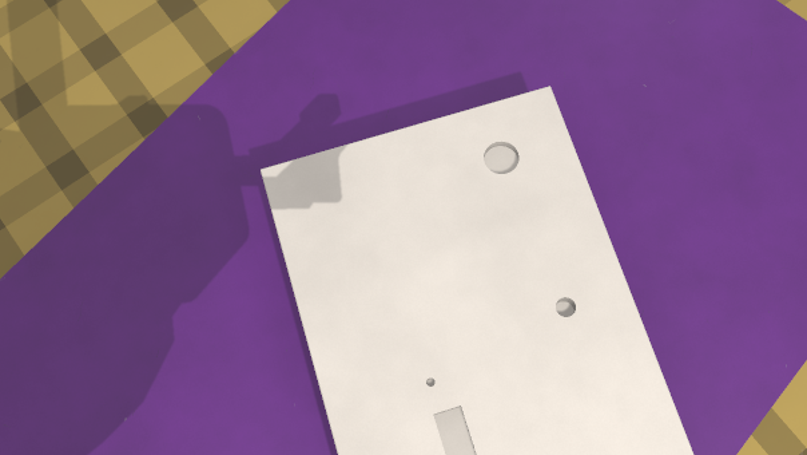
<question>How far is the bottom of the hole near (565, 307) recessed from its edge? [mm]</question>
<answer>8 millimetres</answer>
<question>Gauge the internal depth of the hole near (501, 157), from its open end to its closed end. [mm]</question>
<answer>5 millimetres</answer>
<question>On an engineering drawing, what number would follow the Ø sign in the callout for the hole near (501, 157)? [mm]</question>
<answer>18 millimetres</answer>
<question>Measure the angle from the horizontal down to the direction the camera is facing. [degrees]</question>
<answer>70 deg</answer>
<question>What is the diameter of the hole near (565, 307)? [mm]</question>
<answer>10 millimetres</answer>
